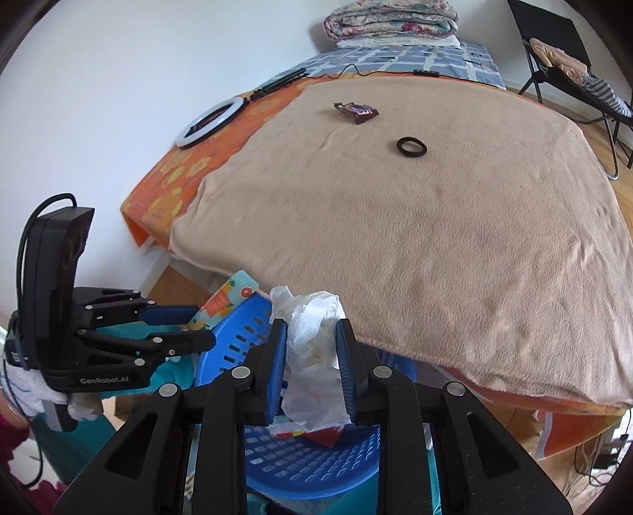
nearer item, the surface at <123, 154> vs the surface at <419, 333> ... the surface at <419, 333>
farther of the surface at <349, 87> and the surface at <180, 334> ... the surface at <349, 87>
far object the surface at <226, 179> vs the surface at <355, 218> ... the surface at <226, 179>
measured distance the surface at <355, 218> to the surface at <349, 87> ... 400 millimetres
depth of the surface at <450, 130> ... 267 millimetres
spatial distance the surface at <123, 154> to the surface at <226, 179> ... 574 millimetres
